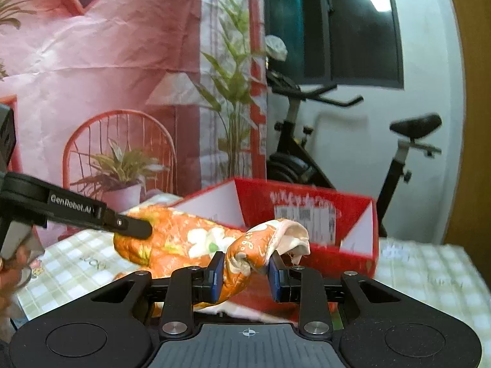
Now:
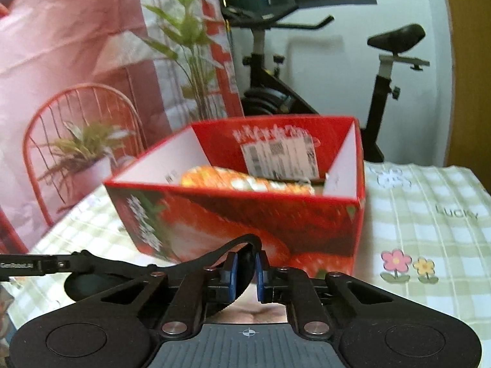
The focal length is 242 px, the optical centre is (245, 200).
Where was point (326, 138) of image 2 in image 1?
[347, 212]
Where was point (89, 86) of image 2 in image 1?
[140, 114]
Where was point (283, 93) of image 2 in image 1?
[305, 162]
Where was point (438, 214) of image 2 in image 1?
[428, 282]
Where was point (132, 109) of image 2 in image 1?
[172, 148]
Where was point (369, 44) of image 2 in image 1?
[391, 128]
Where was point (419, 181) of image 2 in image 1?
[416, 256]
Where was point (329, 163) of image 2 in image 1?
[345, 233]
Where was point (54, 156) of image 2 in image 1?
[91, 167]
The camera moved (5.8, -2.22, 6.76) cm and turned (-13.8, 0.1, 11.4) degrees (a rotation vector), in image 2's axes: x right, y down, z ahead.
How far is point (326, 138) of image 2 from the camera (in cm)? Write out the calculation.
In image 1: (347, 212)
Lens distortion: too large to triangulate
Depth ≈ 36.0 cm
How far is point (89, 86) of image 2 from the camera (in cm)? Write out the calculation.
In image 1: (140, 114)
Lens distortion: too large to triangulate
Depth ≈ 55.2 cm
